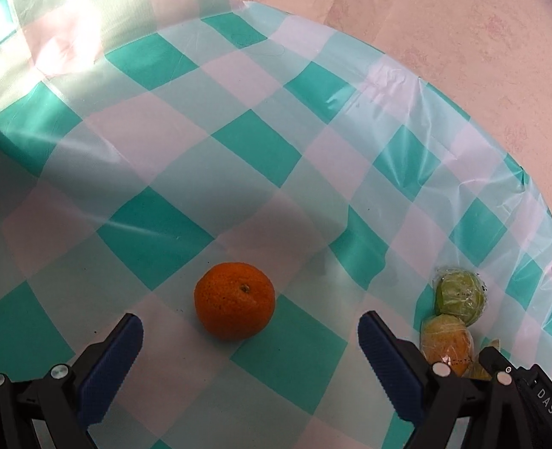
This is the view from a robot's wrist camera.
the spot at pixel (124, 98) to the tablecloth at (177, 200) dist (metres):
0.08
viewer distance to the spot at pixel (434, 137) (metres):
0.22
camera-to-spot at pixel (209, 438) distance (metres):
0.09
